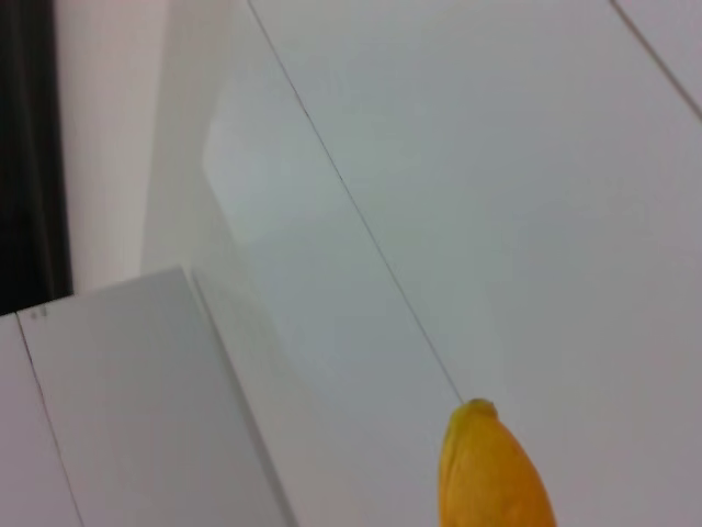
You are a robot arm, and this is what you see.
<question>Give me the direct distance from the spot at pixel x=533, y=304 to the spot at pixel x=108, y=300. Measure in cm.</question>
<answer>Around 109.6 cm, point to point.</answer>
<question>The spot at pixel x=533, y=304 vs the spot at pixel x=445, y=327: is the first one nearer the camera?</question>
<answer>Yep.</answer>
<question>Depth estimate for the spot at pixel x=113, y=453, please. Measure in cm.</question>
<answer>Somewhere near 126.0 cm.</answer>
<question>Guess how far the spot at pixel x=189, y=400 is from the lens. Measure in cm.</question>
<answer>The camera is 129.6 cm from the spot at pixel x=189, y=400.</answer>
